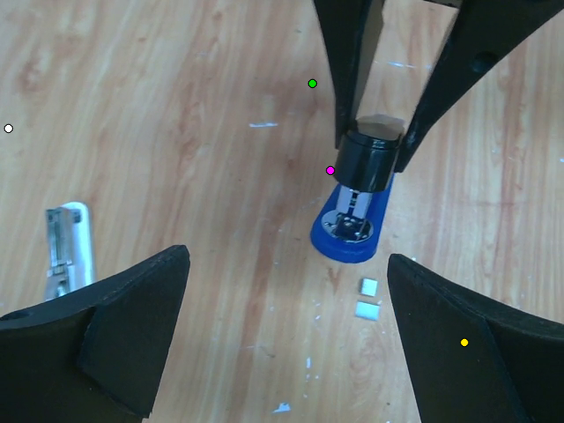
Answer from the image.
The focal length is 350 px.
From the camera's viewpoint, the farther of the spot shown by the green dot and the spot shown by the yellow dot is the spot shown by the green dot.
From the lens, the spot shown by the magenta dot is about 0.321 m away.
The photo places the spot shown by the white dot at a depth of 0.352 m.
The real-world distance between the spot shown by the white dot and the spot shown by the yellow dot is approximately 0.445 m.
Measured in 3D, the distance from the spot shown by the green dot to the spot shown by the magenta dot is 0.092 m.
